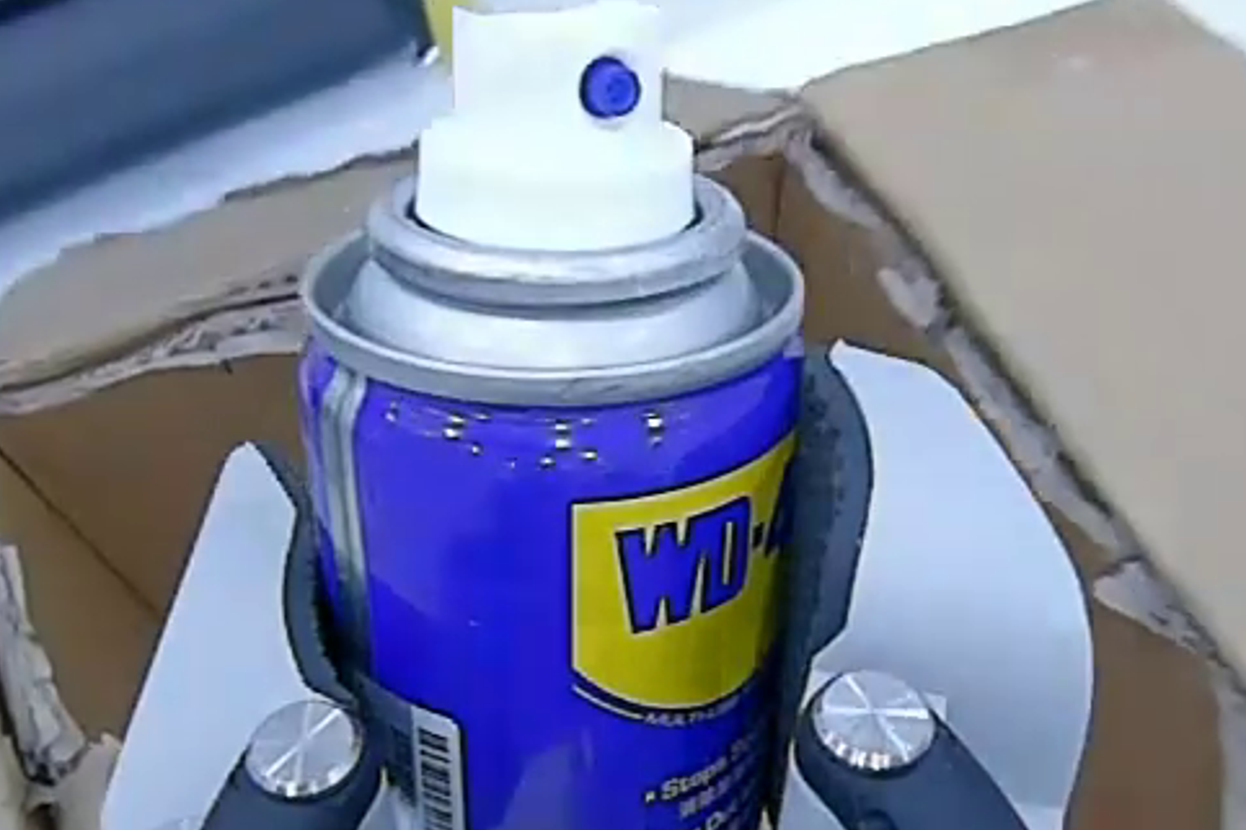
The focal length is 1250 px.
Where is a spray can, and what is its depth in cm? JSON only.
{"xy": [549, 371], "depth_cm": 9.4}
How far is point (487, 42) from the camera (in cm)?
9.8
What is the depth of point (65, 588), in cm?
29.8
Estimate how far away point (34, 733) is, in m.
0.25
